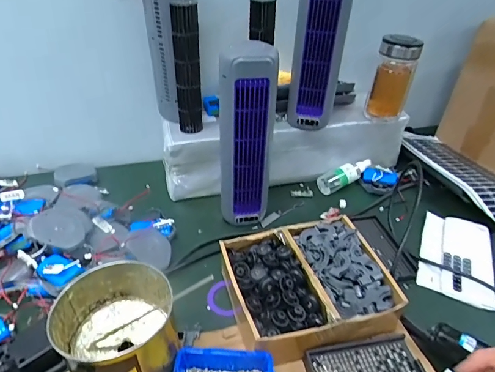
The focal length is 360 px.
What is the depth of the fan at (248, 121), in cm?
56.7
